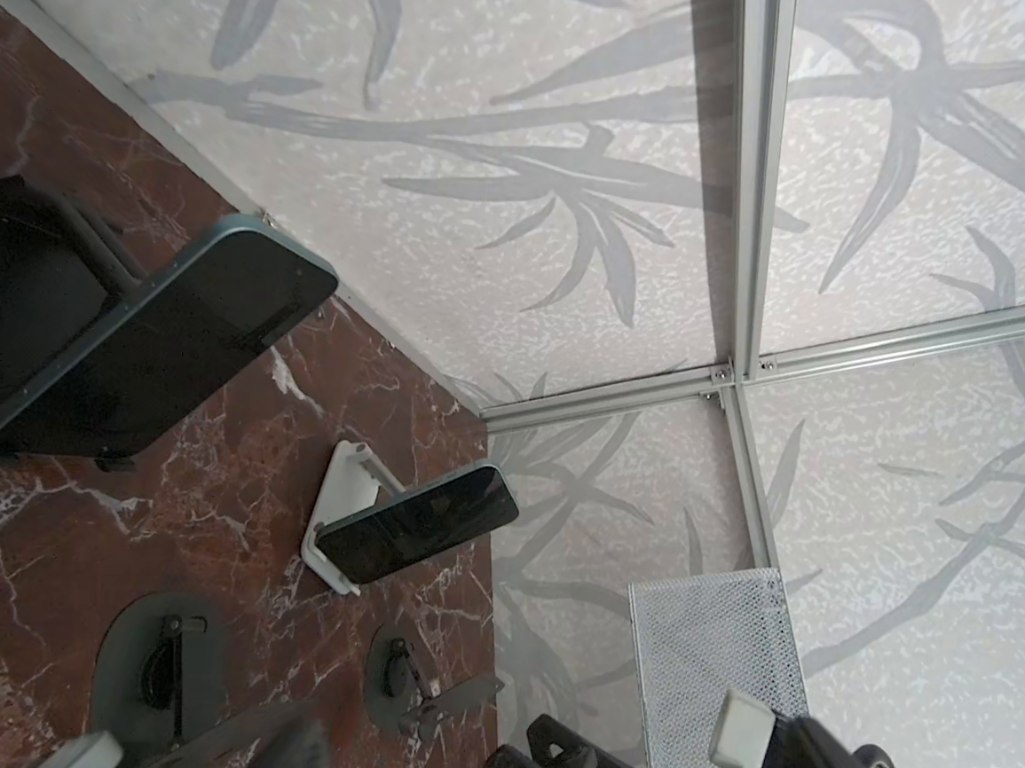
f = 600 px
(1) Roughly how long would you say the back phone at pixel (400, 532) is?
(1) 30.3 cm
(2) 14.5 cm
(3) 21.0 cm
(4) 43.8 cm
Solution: 2
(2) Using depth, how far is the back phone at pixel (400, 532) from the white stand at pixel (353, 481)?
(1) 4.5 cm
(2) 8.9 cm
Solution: 2
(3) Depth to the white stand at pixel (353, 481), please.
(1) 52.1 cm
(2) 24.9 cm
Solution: 1
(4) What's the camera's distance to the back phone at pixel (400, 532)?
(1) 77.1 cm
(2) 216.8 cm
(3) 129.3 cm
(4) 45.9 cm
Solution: 4
